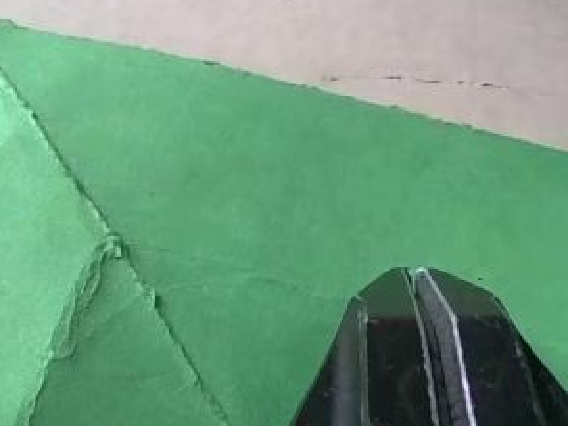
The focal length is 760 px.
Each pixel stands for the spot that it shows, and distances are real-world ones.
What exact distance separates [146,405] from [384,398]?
0.115 ft

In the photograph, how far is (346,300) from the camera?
0.10 meters

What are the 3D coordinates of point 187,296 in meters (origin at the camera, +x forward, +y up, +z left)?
(0.098, -0.011, 0.012)

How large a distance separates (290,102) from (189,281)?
0.126 feet

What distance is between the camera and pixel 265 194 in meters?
0.11

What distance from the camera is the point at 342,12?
0.14 m

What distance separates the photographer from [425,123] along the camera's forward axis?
0.413 ft

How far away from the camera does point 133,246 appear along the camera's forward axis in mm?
101

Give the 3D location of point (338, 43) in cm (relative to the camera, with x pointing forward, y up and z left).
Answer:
(13.8, 3.1, -1.0)

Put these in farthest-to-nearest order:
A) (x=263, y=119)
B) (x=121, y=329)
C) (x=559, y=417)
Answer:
(x=263, y=119) > (x=121, y=329) > (x=559, y=417)

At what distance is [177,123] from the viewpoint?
11.6 cm

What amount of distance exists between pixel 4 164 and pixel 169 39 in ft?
0.13

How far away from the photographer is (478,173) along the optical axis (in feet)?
0.38

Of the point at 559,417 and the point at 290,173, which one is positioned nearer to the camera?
the point at 559,417

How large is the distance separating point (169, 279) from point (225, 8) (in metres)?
0.07

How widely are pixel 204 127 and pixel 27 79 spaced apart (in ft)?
0.09

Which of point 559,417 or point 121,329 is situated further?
point 121,329

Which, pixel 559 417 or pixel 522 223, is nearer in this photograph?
pixel 559 417

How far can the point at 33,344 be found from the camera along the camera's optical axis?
0.09 meters

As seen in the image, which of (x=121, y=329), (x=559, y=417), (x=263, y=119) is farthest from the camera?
(x=263, y=119)

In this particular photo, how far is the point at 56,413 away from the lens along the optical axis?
0.09 m

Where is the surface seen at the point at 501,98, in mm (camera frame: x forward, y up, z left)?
(130, 20, -38)

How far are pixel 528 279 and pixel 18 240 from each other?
69 millimetres
